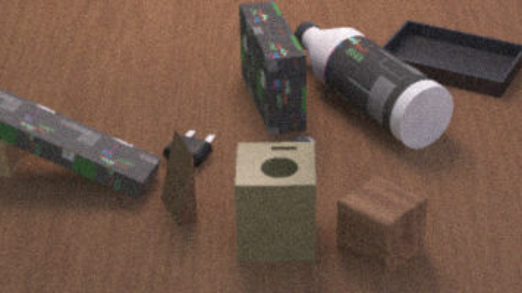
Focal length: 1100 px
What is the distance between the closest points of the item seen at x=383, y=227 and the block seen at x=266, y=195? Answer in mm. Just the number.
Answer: 19
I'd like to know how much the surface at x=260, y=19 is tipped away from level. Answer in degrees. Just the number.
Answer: 0
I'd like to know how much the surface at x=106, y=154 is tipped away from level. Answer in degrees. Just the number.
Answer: 17
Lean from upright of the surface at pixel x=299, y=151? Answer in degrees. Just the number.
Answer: 89
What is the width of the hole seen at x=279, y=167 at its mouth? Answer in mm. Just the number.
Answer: 32
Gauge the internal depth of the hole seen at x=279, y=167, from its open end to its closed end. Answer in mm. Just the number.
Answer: 17
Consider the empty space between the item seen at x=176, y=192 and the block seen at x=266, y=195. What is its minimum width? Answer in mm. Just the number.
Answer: 39
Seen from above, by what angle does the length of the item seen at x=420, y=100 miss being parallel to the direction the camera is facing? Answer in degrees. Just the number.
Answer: 31
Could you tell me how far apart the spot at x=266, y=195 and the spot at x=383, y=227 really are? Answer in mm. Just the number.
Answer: 101
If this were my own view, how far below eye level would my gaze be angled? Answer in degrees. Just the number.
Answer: 32
